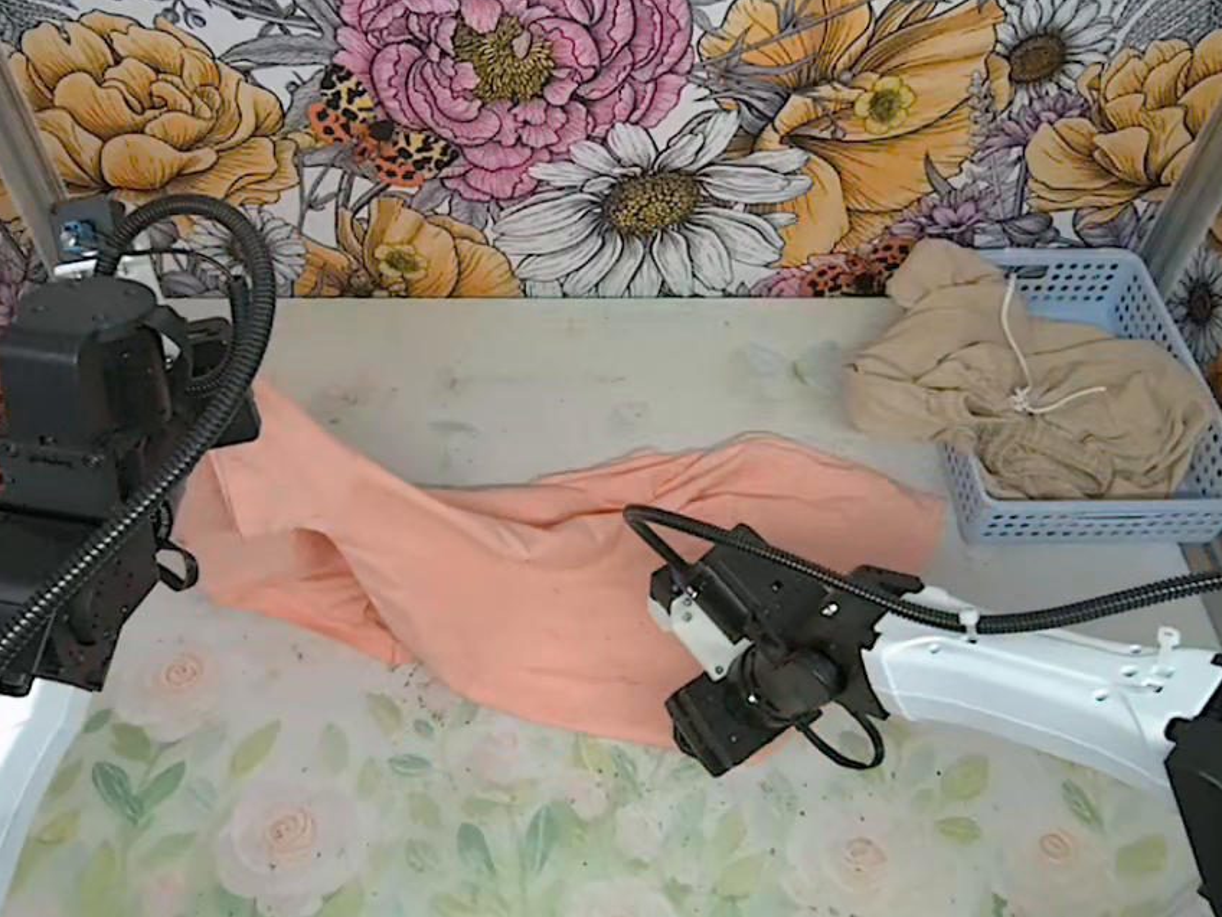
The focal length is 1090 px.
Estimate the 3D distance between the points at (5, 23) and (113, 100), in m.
0.109
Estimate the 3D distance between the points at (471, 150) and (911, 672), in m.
0.719
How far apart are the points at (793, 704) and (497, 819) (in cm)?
28.5
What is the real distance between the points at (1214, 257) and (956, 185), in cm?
27.9
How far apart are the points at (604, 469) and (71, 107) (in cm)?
63.3
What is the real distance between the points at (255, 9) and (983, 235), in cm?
79.2
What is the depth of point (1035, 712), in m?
0.544
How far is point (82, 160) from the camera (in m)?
1.127
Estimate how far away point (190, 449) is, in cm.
42.6
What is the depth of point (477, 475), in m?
1.093
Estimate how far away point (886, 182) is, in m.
1.151
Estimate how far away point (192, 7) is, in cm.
100.0
